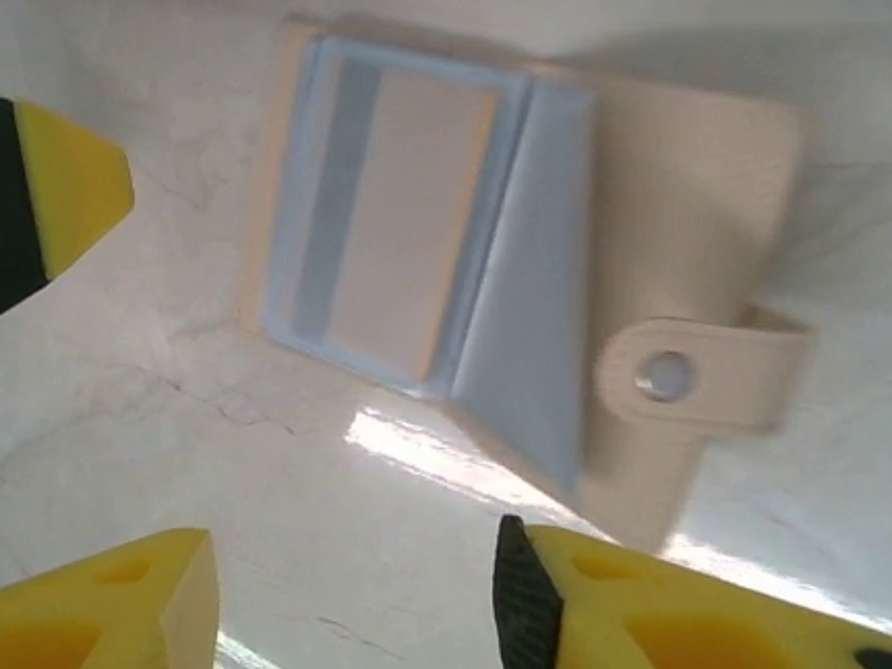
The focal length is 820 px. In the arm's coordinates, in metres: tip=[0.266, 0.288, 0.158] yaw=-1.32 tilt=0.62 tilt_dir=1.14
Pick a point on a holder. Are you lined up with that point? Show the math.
Holder: pixel (522, 280)
Where the gripper would land if lowered straight down: (605, 361)
Error right in the picture: about -0.023 m
Error up in the picture: about 0.019 m
Picture right, in the arm's axes = (cos(yaw), sin(yaw)) = (cos(-1.32), sin(-1.32)) = (0.248, -0.969)
Picture up, in the arm's axes = (-sin(yaw), cos(yaw)) = (0.969, 0.248)
Move = error right * picture right + error up * picture up = -0.023 * (0.248, -0.969) + 0.019 * (0.969, 0.248) = (0.013, 0.027) m
Target = tip + move = (0.266, 0.288) + (0.013, 0.027) = (0.279, 0.315) m
Distance to move = sqrt(0.013^2 + 0.027^2) = 0.030 m
Lined up (within 0.02 m)? 0.030 >= 0.02, so no
